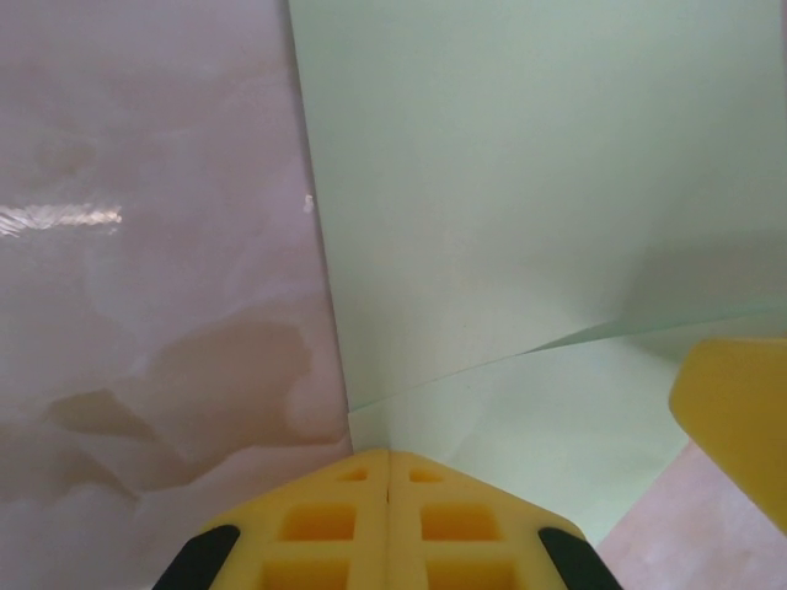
(1) how far to strafe and how far to raise or lower to aim at the sheet seen at [529, 184]
Roughly is fine.
Solution: 1 inch to the right and 2 inches up.
